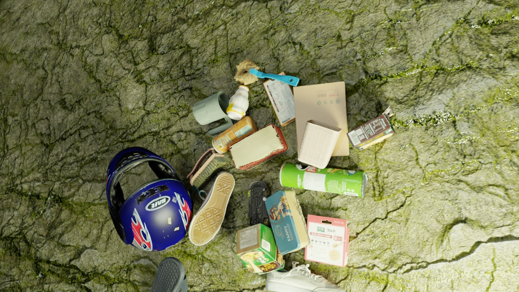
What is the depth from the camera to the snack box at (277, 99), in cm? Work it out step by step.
Edge pixels: (269, 79), (288, 124)
True size across the line of sight ≈ 14.9 cm
Apparent size = √((288 - 269)² + (124 - 79)²) = 49 px
Focal length ≈ 370 px
Depth = focal length · true size / apparent size = 370 · 14.9 / 49 = 112.5 cm
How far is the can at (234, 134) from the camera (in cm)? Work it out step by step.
Edge pixels: (214, 149), (254, 121)
True size across the line of sight ≈ 15.4 cm
Apparent size = √((254 - 214)² + (149 - 121)²) = 49 px
Depth = focal length · true size / apparent size = 370 · 15.4 / 49 = 116.3 cm
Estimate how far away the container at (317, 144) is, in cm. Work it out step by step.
Edge pixels: (324, 123), (311, 165)
True size across the line of sight ≈ 12.0 cm
Apparent size = √((324 - 311)² + (165 - 123)²) = 44 px
Depth = focal length · true size / apparent size = 370 · 12.0 / 44 = 100.9 cm
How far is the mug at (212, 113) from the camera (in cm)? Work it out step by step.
Edge pixels: (193, 115), (229, 98)
True size across the line of sight ≈ 12.9 cm
Apparent size = √((229 - 193)² + (115 - 98)²) = 40 px
Depth = focal length · true size / apparent size = 370 · 12.9 / 40 = 119.3 cm
